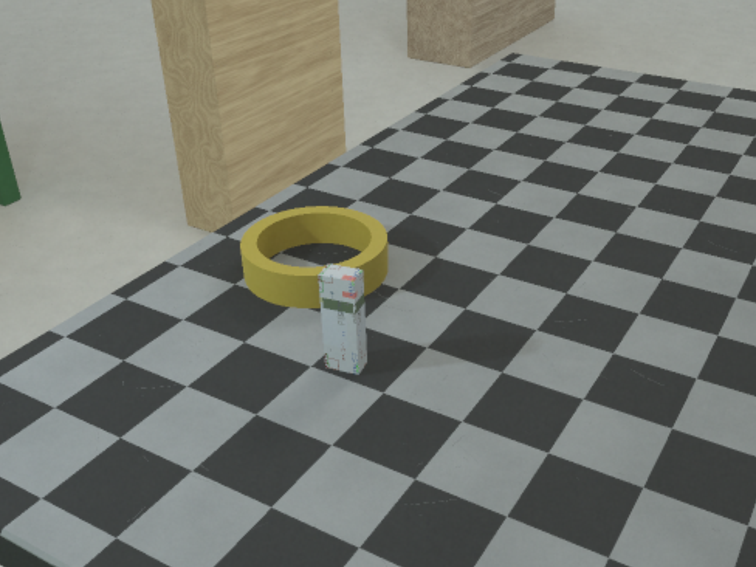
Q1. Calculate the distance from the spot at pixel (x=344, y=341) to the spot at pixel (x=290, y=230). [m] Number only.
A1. 0.156

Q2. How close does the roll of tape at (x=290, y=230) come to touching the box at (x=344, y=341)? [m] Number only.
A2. 0.053

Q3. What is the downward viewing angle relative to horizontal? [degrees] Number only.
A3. 31

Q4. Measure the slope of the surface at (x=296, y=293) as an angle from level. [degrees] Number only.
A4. 90

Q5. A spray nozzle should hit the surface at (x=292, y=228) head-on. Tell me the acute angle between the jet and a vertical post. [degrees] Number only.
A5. 90

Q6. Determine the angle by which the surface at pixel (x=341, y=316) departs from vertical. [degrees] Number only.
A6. 0

